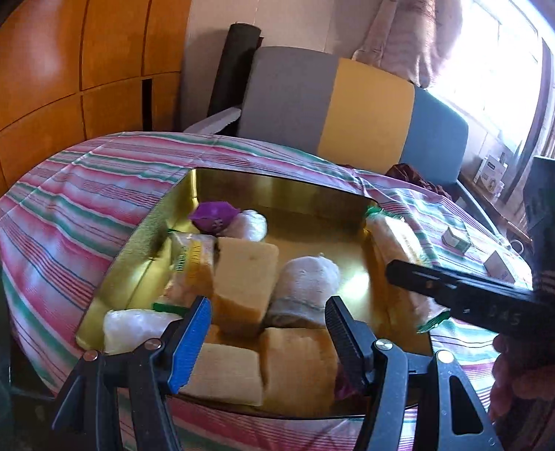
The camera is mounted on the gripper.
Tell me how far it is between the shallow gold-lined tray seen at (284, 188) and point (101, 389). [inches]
Approx. 11.9 inches
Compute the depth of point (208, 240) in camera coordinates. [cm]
Approx. 24.0 centimeters
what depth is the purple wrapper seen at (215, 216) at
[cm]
Approx. 24.8 centimeters
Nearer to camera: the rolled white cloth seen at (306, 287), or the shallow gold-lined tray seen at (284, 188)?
The rolled white cloth
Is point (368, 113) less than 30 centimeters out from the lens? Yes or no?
No
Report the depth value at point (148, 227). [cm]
Approx. 21.0 centimeters
